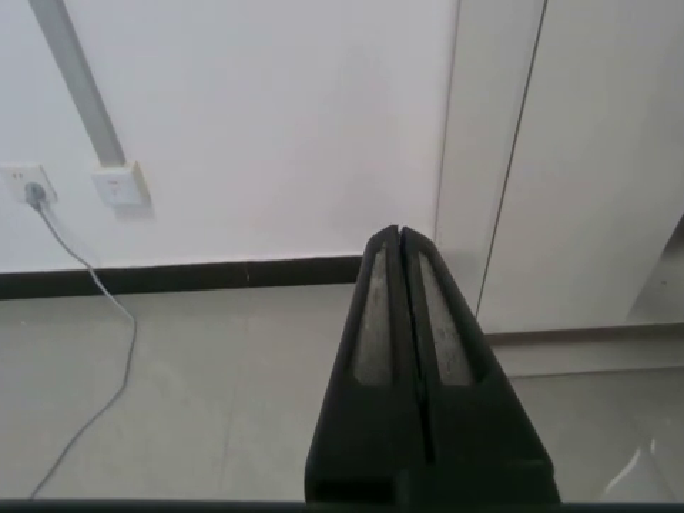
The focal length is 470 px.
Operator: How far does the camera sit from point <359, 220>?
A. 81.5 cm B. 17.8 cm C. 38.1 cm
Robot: A. 81.5 cm
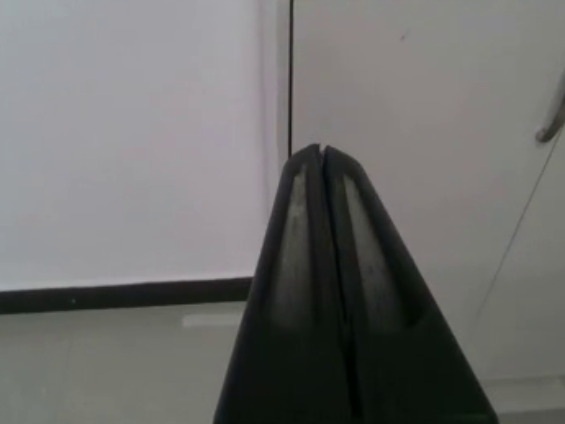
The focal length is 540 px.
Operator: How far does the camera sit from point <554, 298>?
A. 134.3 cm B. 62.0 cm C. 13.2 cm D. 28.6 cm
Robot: B. 62.0 cm
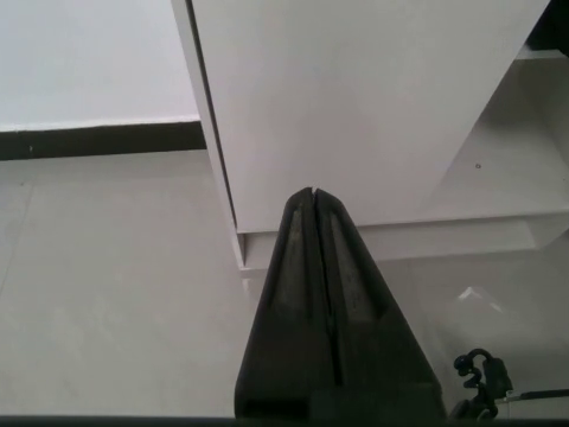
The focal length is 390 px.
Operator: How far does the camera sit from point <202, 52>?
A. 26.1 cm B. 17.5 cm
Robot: A. 26.1 cm
